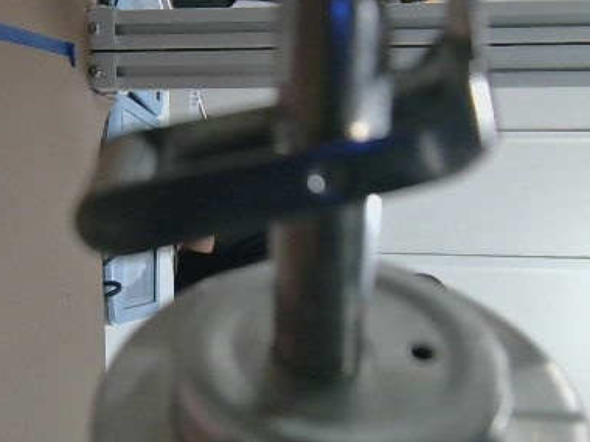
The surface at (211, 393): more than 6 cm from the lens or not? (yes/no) Yes
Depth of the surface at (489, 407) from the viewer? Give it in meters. Maybe 0.126 m.
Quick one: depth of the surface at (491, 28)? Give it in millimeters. 541 mm or so.
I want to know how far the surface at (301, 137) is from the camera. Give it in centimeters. About 11.6 cm.
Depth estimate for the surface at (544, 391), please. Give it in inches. The camera is 5.4 in from the surface at (544, 391).
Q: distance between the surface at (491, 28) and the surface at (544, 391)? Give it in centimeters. Looks like 44.8 cm.
